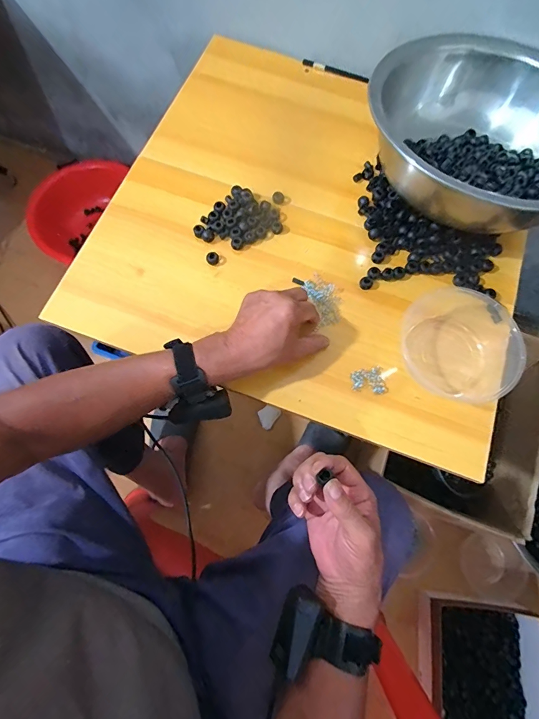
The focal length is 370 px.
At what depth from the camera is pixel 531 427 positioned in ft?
2.51

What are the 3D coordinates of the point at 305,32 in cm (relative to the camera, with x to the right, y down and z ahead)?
(6.0, -54.9, 61.5)

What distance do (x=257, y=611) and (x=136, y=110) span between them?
1.01 meters

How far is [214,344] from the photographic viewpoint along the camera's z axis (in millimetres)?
404

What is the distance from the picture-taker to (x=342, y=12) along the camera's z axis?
0.58 m

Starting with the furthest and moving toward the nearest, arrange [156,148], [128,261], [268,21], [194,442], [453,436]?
[194,442]
[268,21]
[156,148]
[128,261]
[453,436]

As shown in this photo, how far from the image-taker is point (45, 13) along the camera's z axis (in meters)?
0.77

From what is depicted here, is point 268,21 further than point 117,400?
Yes

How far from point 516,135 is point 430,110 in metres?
0.12

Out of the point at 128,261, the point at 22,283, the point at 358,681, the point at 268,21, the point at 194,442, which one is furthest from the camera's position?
the point at 22,283

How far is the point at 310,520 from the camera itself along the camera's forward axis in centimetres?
39.6

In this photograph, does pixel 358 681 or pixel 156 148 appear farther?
pixel 156 148

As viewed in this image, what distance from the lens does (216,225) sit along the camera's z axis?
1.674 feet

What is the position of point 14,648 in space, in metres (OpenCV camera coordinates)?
(-0.172, 0.195, 0.248)

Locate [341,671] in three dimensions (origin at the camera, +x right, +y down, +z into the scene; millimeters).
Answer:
(65, 280, 330)

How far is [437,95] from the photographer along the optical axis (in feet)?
1.61

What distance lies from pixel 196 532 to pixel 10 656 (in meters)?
0.62

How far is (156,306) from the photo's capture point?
485 millimetres

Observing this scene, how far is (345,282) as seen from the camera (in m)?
0.51

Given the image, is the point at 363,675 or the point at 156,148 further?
the point at 156,148

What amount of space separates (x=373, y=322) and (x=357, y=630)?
34.0 cm

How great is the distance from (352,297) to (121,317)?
30.5 cm

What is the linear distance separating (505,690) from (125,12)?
153.1cm
